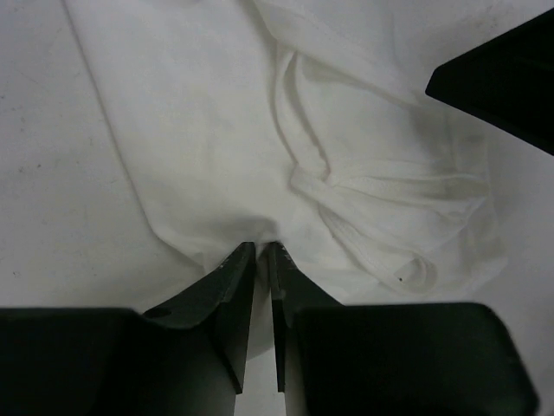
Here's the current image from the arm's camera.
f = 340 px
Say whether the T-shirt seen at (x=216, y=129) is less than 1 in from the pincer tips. No
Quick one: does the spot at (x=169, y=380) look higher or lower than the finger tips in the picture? Lower
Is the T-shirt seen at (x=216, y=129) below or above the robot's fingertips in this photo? Above
